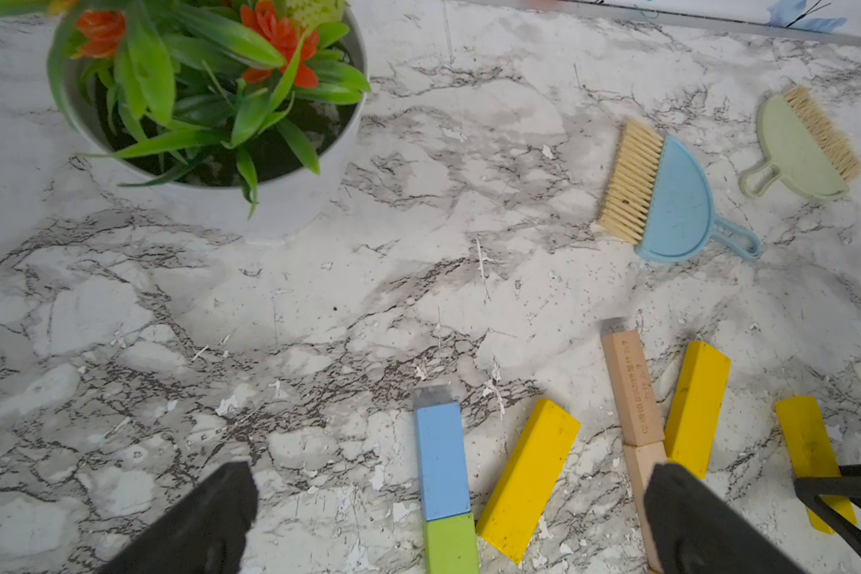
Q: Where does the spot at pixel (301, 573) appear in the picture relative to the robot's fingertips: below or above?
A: below
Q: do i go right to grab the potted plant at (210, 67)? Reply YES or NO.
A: NO
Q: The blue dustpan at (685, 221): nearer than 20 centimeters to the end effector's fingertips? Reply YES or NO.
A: NO
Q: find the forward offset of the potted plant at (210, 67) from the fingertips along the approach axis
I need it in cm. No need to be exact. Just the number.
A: 8
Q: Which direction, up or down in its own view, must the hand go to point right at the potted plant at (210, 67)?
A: up
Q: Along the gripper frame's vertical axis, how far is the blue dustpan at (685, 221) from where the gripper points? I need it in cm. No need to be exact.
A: down by 6
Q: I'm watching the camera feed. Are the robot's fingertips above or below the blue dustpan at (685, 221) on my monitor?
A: below
